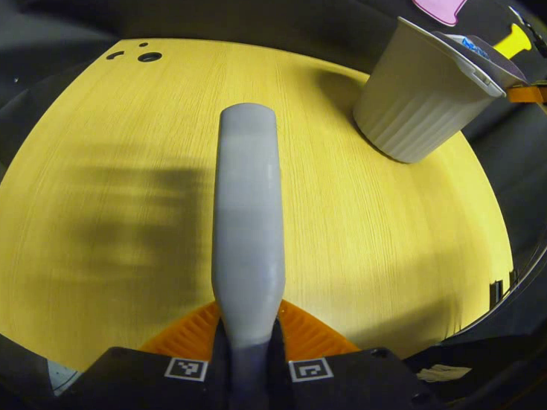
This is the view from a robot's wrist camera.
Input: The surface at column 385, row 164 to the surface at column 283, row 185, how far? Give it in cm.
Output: About 20.2 cm apart.
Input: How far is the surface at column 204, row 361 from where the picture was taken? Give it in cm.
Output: The camera is 7.2 cm from the surface at column 204, row 361.
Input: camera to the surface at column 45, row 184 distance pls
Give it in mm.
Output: Close to 206 mm.
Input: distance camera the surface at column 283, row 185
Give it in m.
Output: Around 0.300 m.
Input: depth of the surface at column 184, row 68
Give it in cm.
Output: The surface at column 184, row 68 sits about 37.8 cm away.
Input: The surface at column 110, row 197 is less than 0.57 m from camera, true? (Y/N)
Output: Y
